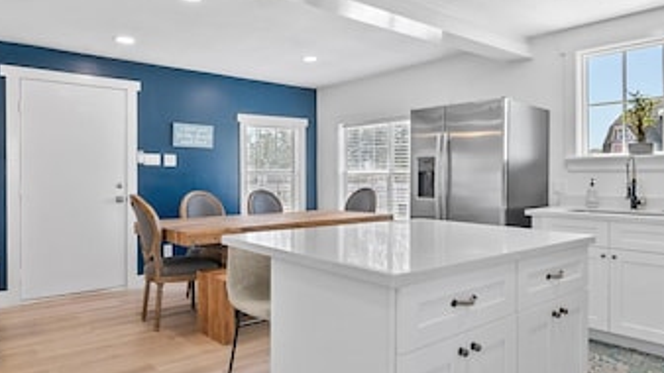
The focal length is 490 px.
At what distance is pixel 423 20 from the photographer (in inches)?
129

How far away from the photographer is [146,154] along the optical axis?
17.3 feet

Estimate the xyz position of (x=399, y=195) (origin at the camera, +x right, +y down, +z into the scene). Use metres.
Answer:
(0.79, 0.09, 5.61)

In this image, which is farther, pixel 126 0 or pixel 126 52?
pixel 126 52

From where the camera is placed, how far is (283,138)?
21.2 feet

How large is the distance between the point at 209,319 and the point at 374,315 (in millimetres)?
2559

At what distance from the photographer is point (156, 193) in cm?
540

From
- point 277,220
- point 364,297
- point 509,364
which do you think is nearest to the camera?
point 364,297

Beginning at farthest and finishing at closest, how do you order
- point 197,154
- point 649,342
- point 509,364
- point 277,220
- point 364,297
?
1. point 197,154
2. point 277,220
3. point 649,342
4. point 509,364
5. point 364,297

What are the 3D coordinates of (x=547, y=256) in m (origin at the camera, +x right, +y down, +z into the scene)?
(0.84, 0.27, 1.89)

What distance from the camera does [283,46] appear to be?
4.50 metres

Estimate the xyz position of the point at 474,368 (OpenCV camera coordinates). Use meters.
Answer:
(0.46, 0.58, 1.59)

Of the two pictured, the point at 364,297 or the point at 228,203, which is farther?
the point at 228,203

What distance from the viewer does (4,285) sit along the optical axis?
451 cm

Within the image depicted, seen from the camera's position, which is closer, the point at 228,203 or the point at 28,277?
the point at 28,277

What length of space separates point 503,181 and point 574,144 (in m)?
0.77

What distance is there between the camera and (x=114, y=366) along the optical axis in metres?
3.10

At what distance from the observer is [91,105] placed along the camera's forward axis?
16.2 ft

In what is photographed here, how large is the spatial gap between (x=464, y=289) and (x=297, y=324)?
581mm

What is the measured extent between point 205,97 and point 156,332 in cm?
291

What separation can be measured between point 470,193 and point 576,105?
1.13 metres

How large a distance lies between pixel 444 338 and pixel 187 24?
10.9 feet

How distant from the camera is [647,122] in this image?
11.1 ft
